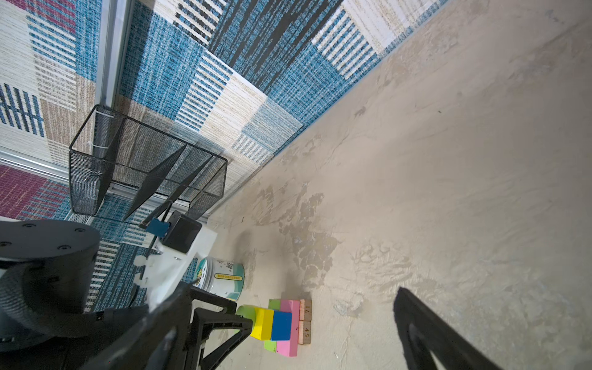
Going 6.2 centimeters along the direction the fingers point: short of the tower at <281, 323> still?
Yes
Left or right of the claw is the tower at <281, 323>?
My answer: left.
